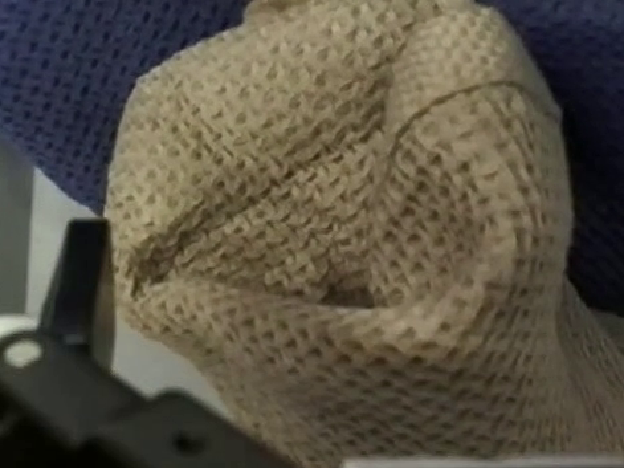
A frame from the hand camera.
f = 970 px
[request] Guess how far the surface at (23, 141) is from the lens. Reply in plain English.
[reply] The camera is 24.8 cm from the surface at (23, 141).
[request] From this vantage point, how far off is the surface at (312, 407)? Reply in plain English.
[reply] Looks like 20.3 cm.
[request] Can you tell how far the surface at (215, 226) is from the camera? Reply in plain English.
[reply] 21.8 cm from the camera.
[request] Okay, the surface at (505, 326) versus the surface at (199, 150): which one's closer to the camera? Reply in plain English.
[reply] The surface at (505, 326) is nearer.
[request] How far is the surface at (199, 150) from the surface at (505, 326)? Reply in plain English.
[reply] Just about 7.6 cm.
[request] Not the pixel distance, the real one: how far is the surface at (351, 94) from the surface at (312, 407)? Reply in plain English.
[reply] Estimated: 6.5 cm.
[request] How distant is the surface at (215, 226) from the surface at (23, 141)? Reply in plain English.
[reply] They're about 6.6 cm apart.
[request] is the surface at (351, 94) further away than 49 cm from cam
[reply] no
